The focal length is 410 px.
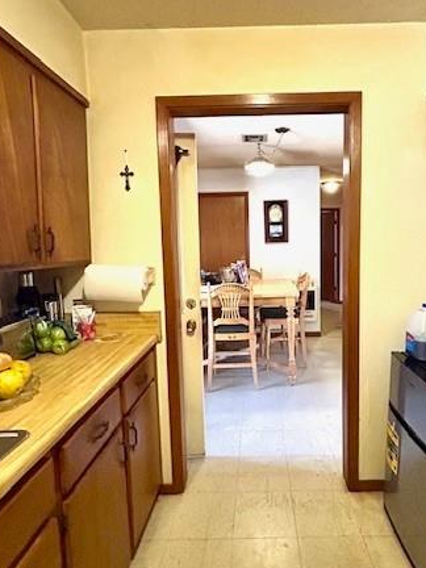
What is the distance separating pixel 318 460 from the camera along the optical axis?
243 centimetres

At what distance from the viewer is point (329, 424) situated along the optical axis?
292 centimetres

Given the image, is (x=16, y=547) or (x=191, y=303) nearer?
(x=16, y=547)

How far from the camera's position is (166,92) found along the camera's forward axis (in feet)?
6.54

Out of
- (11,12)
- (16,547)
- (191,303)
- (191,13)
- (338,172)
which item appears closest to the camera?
(16,547)

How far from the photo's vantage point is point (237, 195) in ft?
18.0

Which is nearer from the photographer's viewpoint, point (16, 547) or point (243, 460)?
point (16, 547)

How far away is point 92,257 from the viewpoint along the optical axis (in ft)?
6.96

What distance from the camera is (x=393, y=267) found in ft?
6.42

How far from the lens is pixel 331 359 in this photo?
4.50m

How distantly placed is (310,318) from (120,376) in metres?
4.34

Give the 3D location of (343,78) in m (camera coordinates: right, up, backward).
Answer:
(0.63, 0.99, -1.88)

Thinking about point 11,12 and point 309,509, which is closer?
point 11,12

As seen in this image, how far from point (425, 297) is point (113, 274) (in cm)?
154

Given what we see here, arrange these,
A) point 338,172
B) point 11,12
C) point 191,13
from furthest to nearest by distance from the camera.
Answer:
1. point 338,172
2. point 191,13
3. point 11,12

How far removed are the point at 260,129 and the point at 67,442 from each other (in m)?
3.15

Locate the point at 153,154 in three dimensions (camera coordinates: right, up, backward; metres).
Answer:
(-0.29, 0.64, -2.03)

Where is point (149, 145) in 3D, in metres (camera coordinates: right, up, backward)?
(-0.31, 0.68, -2.03)

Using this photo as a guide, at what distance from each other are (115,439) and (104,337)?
62 centimetres

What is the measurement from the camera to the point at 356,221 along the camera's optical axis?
1935 mm

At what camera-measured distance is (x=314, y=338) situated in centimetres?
544

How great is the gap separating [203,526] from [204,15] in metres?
2.36

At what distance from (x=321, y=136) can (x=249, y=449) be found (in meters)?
2.83
